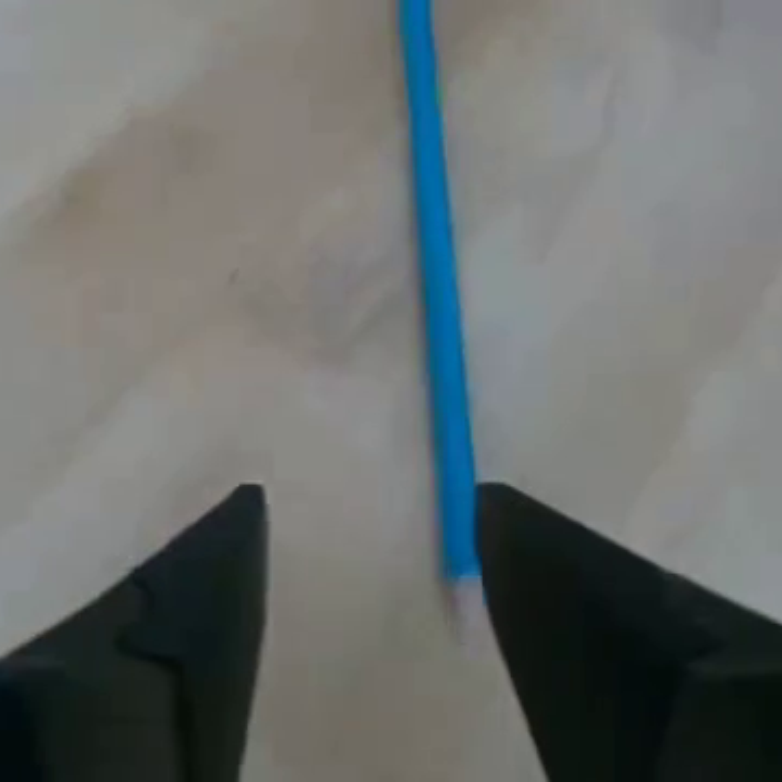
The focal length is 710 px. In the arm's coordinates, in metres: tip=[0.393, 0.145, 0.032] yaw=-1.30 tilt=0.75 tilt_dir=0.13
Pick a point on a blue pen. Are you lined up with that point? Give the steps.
Blue pen: at (455, 485)
Spot straight below the gripper: (343, 557)
Offset right in the picture ≈ 0.023 m
Offset up in the picture ≈ 0.015 m
Picture right, in the arm's axes = (cos(yaw), sin(yaw)) = (cos(-1.30), sin(-1.30)) = (0.267, -0.964)
Picture up, in the arm's axes = (-sin(yaw), cos(yaw)) = (0.964, 0.267)
Move = offset right × picture right + offset up × picture up = 0.023 × (0.267, -0.964) + 0.015 × (0.964, 0.267) = (0.021, -0.018) m
Goal = tip + move = (0.393, 0.145) + (0.021, -0.018) = (0.414, 0.127) m
Distance to move = √(0.021² + (-0.018)²) = 0.028 m
Lined up (within 0.02 m)? 0.028 ≥ 0.02, so no
